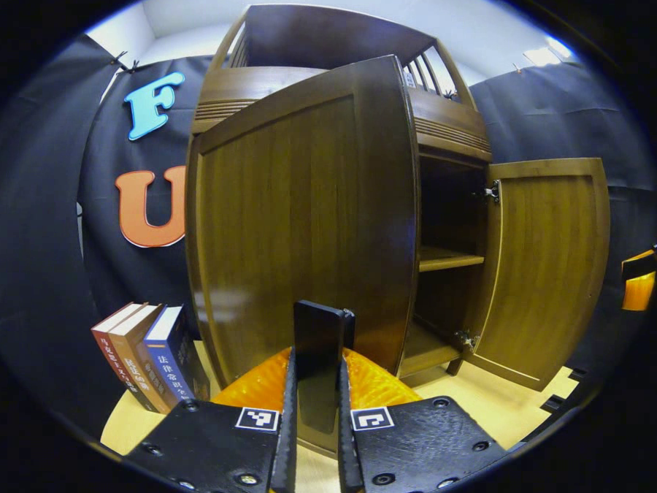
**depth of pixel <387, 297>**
Approximately 0.138 m

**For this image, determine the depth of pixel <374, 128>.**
Approximately 0.126 m

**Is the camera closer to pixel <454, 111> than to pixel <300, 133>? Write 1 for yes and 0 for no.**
0

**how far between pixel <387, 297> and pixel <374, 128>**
Approximately 0.120 m

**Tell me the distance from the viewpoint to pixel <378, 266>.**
Approximately 0.139 m

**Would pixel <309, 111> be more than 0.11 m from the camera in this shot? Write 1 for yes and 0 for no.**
1

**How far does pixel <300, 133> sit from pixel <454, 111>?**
Approximately 0.380 m

